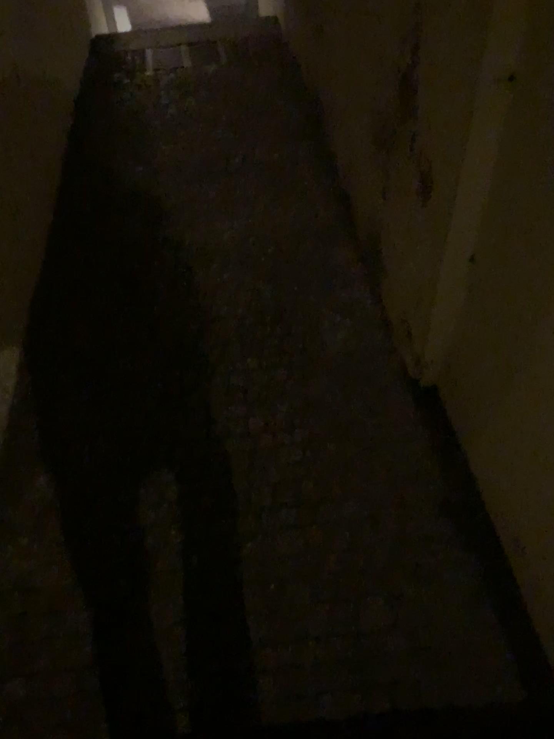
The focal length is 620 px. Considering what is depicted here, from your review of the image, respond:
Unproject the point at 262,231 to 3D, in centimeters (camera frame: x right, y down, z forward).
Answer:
(-5, -54, 256)

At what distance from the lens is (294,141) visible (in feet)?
10.1

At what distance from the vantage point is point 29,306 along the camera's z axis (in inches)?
88.4

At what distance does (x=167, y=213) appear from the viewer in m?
2.70

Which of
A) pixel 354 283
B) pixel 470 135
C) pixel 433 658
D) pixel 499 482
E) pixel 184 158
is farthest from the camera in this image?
pixel 184 158

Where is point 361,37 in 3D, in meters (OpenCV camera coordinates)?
(0.28, -1.08, 2.06)

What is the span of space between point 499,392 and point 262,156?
1.94 meters

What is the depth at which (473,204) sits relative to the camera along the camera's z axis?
142cm

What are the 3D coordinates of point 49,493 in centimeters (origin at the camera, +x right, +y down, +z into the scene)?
(-64, 37, 174)

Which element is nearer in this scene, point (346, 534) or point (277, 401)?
point (346, 534)

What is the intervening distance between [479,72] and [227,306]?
125cm

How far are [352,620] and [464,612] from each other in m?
0.27

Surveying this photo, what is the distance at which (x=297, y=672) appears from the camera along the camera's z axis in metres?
1.39

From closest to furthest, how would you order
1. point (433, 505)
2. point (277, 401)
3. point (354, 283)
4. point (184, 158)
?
point (433, 505), point (277, 401), point (354, 283), point (184, 158)

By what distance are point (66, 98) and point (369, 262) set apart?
6.22 ft

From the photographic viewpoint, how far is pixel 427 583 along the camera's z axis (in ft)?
4.96

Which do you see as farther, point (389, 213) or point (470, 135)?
point (389, 213)

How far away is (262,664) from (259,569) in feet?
0.74

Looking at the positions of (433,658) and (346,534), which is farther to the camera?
(346,534)

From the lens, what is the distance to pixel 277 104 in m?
3.38

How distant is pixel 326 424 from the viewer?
1.86 m

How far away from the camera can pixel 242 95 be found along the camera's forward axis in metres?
3.49

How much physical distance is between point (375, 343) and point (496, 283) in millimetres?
691
